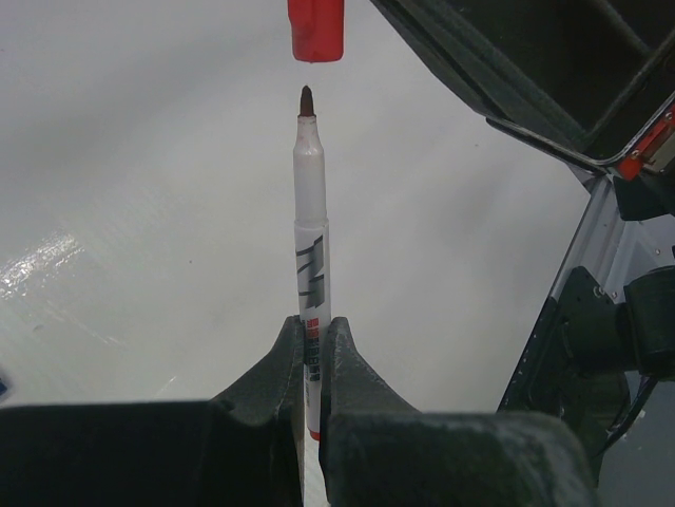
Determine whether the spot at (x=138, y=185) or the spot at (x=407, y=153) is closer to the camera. spot at (x=138, y=185)
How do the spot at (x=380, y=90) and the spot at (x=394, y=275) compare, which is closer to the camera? spot at (x=394, y=275)
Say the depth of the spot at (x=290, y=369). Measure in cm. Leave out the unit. 9.5
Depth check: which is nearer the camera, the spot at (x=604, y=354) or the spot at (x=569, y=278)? spot at (x=604, y=354)
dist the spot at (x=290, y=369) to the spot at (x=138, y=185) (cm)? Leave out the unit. 22.6
